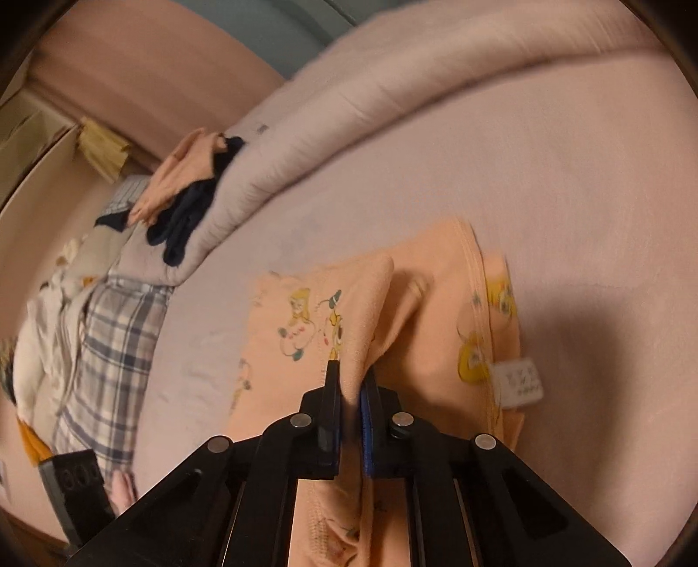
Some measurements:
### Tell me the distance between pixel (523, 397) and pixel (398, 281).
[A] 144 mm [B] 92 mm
B

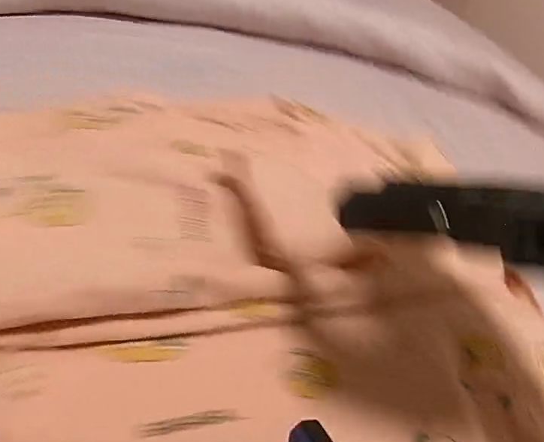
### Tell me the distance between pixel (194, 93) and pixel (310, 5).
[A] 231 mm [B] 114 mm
A

